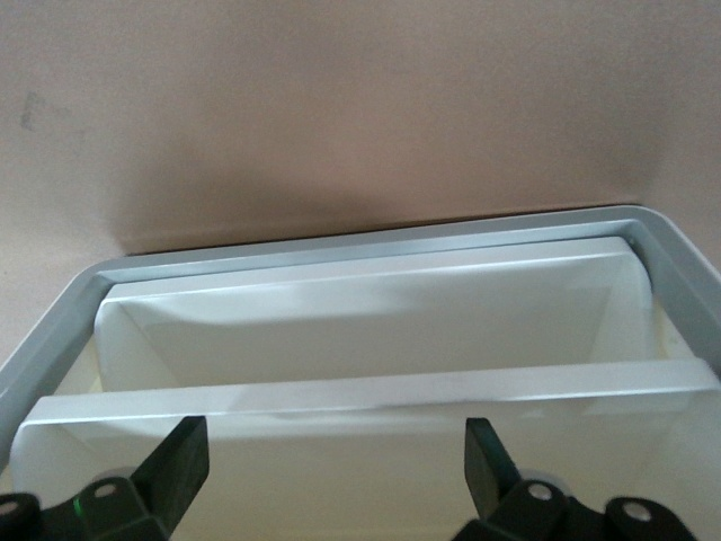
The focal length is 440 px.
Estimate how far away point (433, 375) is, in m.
0.161
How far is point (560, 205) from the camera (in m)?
0.205
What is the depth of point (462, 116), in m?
0.178
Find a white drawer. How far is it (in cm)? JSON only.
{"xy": [372, 317], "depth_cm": 22.8}
